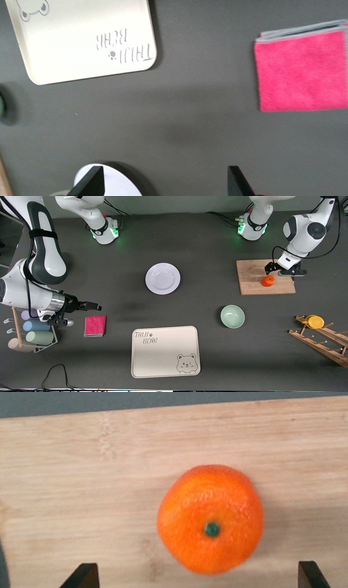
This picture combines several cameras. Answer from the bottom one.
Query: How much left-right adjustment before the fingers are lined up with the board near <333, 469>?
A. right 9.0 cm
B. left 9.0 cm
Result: A
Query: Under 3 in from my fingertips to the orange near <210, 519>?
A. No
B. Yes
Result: B
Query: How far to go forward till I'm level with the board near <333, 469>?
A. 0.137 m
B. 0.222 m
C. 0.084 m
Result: C
